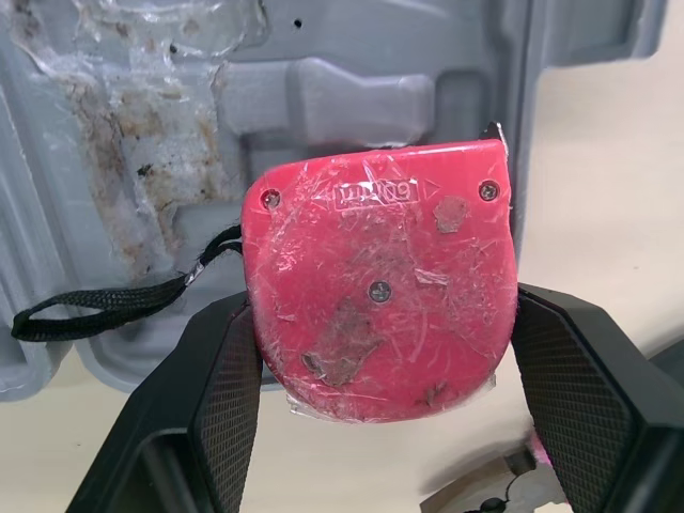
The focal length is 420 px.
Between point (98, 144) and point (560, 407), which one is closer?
point (560, 407)

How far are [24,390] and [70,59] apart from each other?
9.3cm

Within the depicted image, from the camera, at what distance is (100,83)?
104 millimetres

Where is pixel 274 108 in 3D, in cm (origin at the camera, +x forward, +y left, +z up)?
(10.5, 1.8, 3.8)

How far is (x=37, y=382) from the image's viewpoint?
12.0 centimetres

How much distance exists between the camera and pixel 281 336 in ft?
0.291

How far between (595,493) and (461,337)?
0.034 metres

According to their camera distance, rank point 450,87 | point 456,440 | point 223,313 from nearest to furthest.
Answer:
point 223,313 → point 450,87 → point 456,440

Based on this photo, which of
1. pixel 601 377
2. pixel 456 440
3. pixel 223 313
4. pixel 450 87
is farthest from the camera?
pixel 456 440

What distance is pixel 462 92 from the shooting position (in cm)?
10.7

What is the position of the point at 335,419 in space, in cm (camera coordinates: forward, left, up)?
(9.2, 0.2, -3.5)

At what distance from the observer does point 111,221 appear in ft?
0.369

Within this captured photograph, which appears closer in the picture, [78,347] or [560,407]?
[560,407]

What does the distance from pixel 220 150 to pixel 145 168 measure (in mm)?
21

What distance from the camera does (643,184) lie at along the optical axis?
13.1 centimetres

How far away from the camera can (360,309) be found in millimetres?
88

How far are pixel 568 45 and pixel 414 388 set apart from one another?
85 mm

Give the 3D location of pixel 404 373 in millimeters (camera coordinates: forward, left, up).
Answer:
(90, -13, -24)

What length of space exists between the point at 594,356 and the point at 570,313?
0.040 feet

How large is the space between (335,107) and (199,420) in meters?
0.076

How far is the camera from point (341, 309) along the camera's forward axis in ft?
0.288

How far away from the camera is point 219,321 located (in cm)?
8.2

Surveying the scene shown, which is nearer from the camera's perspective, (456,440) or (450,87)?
(450,87)
